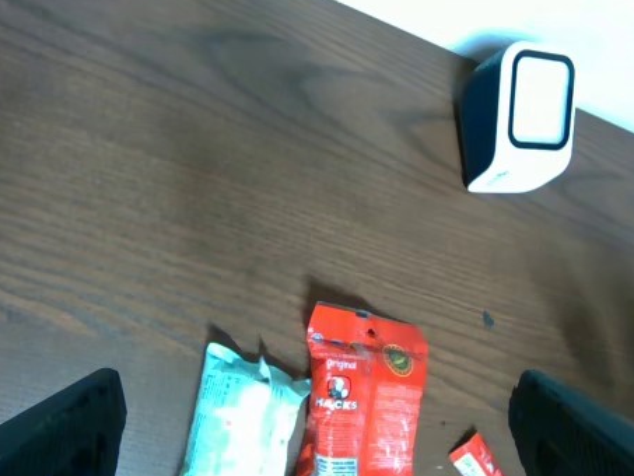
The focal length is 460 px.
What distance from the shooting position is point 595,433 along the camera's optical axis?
6.9cm

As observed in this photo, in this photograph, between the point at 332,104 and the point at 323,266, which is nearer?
the point at 323,266

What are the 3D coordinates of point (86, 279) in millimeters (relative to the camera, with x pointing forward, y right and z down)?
(325, -166, 30)

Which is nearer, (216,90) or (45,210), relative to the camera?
(45,210)

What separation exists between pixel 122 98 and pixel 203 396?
0.780 feet

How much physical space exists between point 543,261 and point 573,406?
43.9cm

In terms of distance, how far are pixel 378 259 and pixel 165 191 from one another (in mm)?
189

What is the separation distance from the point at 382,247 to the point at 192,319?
176mm

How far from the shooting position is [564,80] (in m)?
0.408

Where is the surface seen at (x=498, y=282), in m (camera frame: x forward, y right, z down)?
(0.446, 0.178, 0.043)

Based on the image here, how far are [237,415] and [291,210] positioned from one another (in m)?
0.167

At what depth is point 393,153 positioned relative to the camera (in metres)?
0.434

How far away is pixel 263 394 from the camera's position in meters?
0.320

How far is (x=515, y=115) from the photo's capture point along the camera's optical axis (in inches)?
15.57

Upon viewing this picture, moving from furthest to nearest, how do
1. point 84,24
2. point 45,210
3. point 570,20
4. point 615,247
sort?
point 615,247
point 570,20
point 84,24
point 45,210

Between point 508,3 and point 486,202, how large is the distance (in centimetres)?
18.5

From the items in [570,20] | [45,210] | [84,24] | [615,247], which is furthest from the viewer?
[615,247]

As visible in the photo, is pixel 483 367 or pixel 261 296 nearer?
pixel 261 296

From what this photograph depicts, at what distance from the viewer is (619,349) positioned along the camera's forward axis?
18.95 inches

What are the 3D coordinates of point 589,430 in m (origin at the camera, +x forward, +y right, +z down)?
(0.070, 0.042, 0.030)

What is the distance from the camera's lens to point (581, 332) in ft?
1.539

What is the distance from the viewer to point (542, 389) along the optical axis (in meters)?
0.084

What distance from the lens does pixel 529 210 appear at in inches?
18.76
